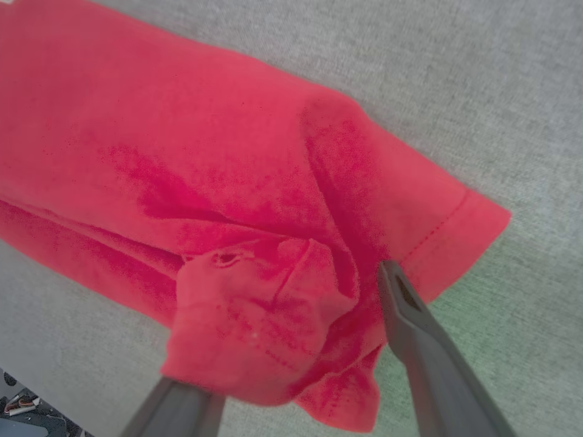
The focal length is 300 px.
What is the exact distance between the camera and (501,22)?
109 millimetres

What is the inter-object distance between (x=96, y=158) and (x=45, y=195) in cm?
3.0

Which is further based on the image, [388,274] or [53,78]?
[53,78]

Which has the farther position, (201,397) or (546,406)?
(546,406)

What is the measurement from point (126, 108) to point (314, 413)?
140 millimetres

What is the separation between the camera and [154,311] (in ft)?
0.442

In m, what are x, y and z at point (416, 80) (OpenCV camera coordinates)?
(0.049, -0.055, 0.115)

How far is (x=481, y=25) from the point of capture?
0.110 metres

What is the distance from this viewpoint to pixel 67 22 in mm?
134

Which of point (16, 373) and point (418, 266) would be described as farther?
point (16, 373)

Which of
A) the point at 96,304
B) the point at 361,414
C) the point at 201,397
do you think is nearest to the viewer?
the point at 201,397

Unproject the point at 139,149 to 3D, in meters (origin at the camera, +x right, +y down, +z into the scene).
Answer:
(-0.058, -0.027, 0.118)

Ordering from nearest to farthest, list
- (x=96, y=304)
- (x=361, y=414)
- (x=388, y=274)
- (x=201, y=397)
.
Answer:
(x=201, y=397) < (x=388, y=274) < (x=361, y=414) < (x=96, y=304)

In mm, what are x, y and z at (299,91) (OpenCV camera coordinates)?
(3, -44, 105)

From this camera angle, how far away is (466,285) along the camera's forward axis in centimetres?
11.2

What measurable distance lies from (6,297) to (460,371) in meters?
0.237

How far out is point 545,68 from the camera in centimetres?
10.5

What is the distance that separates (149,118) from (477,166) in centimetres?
12.7

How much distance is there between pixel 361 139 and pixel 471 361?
0.097 metres

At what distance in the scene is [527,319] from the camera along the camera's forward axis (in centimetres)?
10.7

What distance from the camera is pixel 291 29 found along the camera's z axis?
4.94 inches

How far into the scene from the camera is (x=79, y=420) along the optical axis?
0.171 metres

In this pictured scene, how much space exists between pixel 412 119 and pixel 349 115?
0.097 feet
